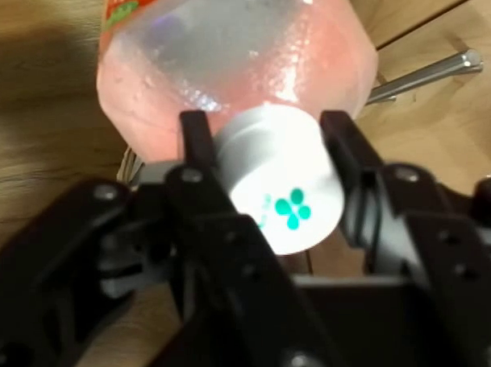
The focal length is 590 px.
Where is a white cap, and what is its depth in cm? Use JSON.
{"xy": [277, 174], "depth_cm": 14.5}
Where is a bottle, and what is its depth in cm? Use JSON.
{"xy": [235, 41], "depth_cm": 18.1}
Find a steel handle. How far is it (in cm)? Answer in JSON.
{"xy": [464, 63], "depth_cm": 35.5}
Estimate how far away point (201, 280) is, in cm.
9.6
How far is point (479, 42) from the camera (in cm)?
38.5
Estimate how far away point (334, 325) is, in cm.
8.7
